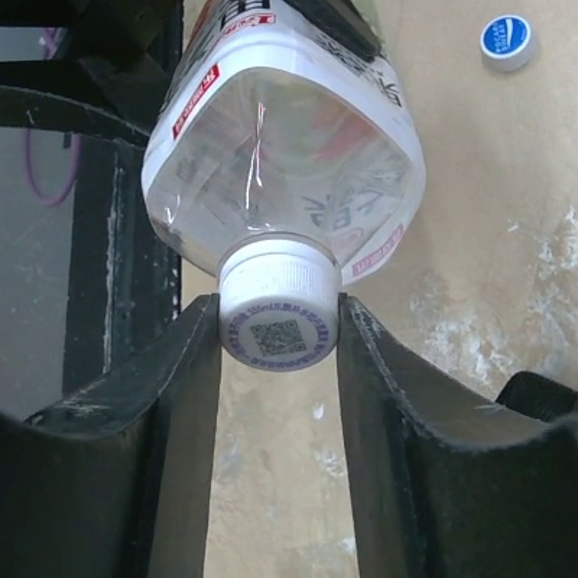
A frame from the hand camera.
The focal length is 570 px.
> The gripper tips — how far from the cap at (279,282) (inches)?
0.8 inches
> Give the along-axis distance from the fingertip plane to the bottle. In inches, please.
1.1 inches
